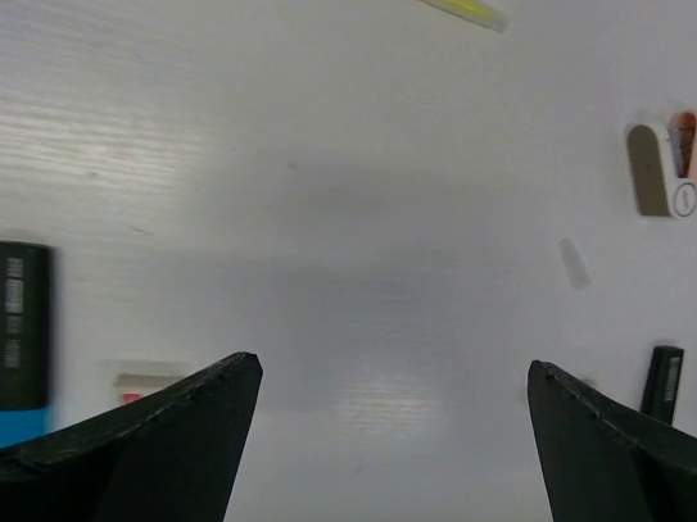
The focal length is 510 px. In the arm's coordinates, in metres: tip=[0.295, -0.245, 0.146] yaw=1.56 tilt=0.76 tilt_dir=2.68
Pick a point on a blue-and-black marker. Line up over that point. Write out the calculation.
Blue-and-black marker: at (27, 263)
Spot straight below the gripper: (305, 295)
Gap right in the picture ≈ -0.119 m
Gap up in the picture ≈ 0.022 m
Picture right, in the arm's axes = (cos(yaw), sin(yaw)) = (cos(1.56), sin(1.56)) = (0.011, 1.000)
Picture up, in the arm's axes = (-sin(yaw), cos(yaw)) = (-1.000, 0.011)
Move = gap right × picture right + gap up × picture up = -0.119 × (0.011, 1.000) + 0.022 × (-1.000, 0.011) = (-0.023, -0.119) m
Goal = tip + move = (0.295, -0.245) + (-0.023, -0.119) = (0.272, -0.364) m
Length of the move = √((-0.023)² + (-0.119)²) = 0.121 m
Lined up to begin with (within 0.02 m)? 0.121 ≥ 0.02, so no
